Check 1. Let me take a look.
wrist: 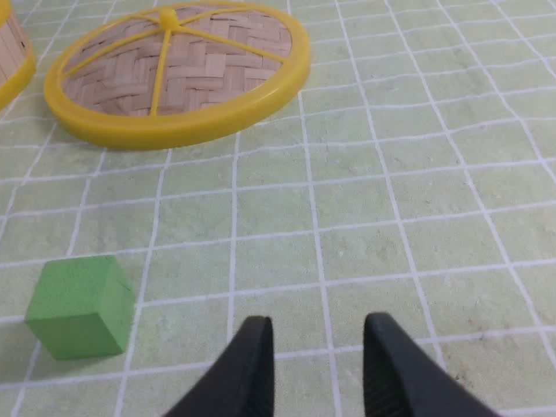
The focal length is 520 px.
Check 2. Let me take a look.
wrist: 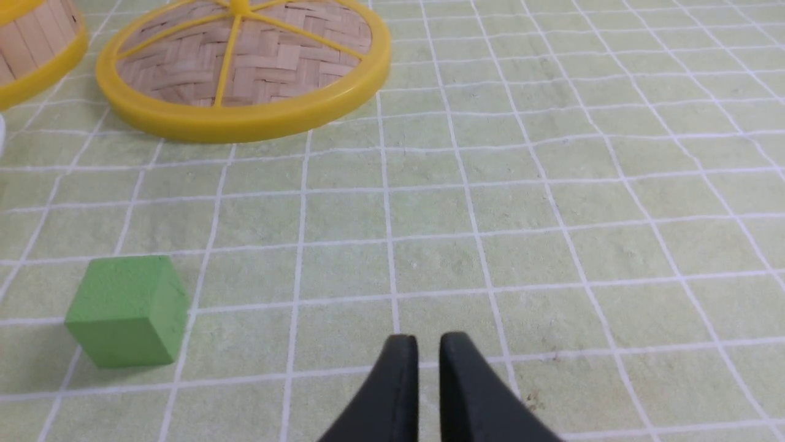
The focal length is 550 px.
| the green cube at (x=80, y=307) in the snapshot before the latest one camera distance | 9.3 inches. |
